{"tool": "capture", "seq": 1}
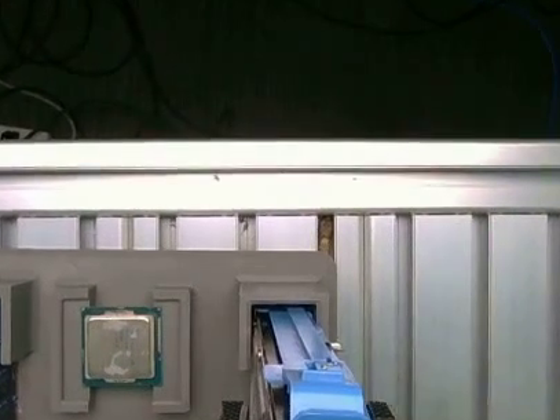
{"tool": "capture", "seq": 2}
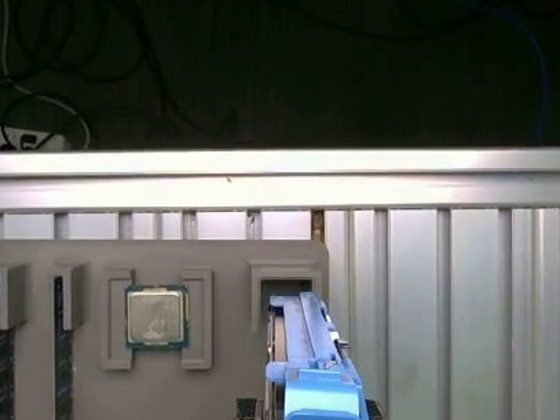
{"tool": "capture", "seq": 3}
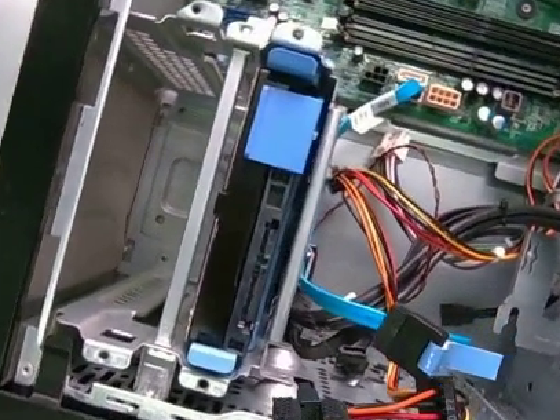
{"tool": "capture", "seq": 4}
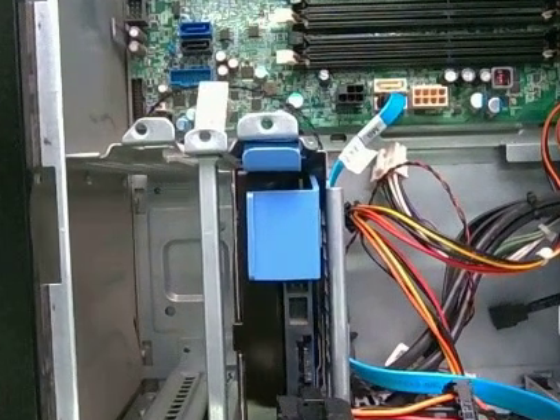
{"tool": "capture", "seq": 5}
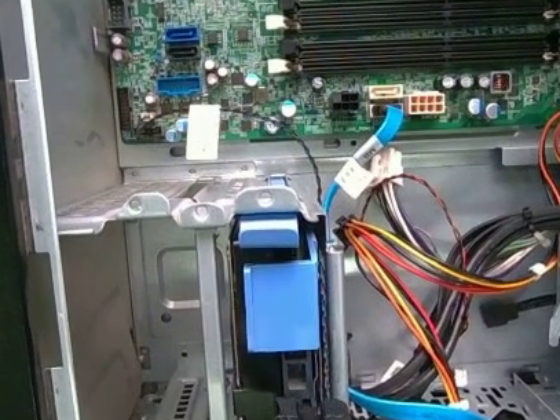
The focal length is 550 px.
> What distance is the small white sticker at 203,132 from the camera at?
22.9 cm.
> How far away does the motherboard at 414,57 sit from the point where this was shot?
28.1 cm.
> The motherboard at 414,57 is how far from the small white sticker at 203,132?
12.3 cm.
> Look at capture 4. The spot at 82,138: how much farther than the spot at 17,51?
9.2 cm.
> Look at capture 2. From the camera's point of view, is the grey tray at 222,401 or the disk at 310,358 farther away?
The grey tray.
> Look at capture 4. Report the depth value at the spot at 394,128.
30.6 cm.
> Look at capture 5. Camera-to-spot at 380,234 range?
25.7 cm.
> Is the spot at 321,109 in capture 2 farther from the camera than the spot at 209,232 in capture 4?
Yes.
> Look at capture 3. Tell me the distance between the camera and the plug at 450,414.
17.1 cm.
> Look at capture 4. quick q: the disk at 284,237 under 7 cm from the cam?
No.
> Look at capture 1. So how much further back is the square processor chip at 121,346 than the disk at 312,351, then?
8.3 cm.
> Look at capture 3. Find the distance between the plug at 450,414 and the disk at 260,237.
8.5 cm.
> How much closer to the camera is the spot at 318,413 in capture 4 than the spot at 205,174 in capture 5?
14.9 cm.
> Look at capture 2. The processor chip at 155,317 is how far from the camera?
31.7 cm.
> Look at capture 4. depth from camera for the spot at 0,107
14.2 cm.
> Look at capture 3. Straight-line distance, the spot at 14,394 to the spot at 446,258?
23.2 cm.
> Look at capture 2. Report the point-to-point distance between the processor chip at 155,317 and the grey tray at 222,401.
6.7 cm.
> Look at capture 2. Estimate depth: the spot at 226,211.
33.9 cm.
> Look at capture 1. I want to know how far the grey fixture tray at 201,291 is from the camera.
26.4 cm.
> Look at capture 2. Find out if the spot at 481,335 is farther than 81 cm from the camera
No.
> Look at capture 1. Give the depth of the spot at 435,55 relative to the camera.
112.4 cm.
